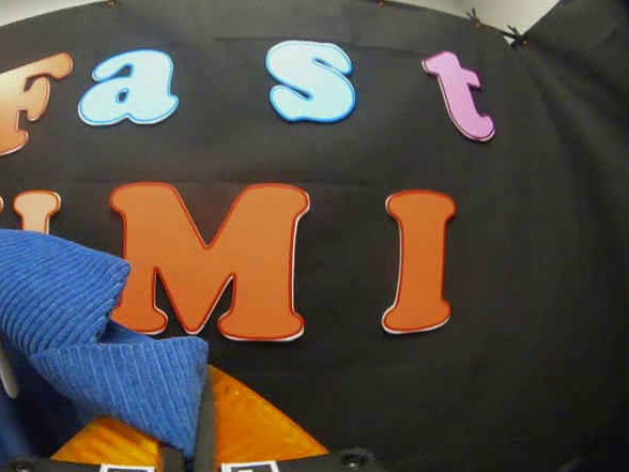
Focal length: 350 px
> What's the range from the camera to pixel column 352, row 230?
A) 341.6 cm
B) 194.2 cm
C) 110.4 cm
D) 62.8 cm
D) 62.8 cm
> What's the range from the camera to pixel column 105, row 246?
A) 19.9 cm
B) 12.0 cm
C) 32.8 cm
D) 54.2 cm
D) 54.2 cm
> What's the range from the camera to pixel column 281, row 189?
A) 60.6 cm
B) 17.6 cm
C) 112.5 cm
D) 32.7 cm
A) 60.6 cm
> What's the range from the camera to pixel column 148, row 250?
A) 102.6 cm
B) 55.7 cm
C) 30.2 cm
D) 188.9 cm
B) 55.7 cm
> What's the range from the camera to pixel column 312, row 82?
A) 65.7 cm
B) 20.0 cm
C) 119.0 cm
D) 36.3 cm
A) 65.7 cm
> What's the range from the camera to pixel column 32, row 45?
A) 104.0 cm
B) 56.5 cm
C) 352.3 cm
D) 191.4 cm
B) 56.5 cm
